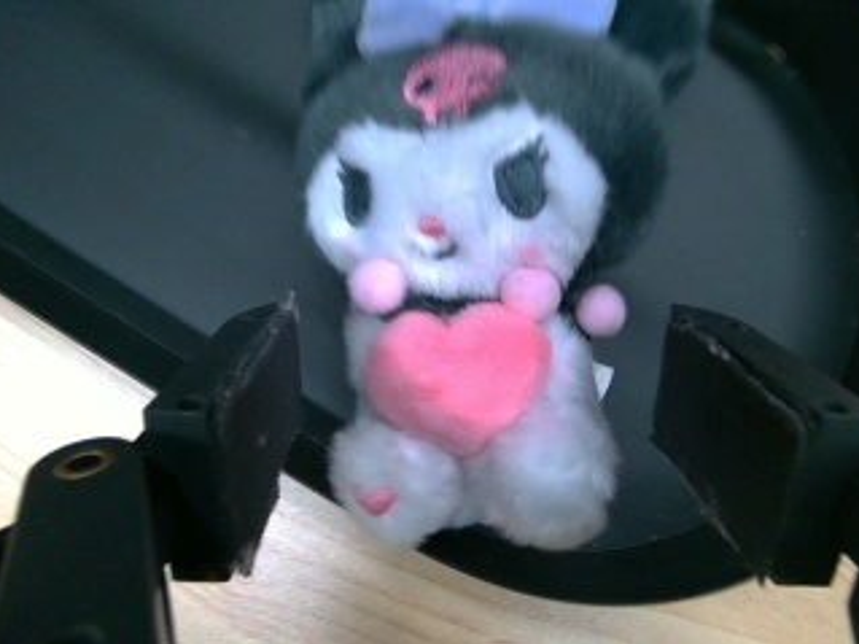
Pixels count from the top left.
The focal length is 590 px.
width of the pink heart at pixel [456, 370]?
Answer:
27 mm.
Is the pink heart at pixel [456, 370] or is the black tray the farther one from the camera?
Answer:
The black tray.
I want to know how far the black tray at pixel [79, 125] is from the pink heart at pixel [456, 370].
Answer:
123 mm.
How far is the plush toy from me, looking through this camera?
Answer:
100 mm.
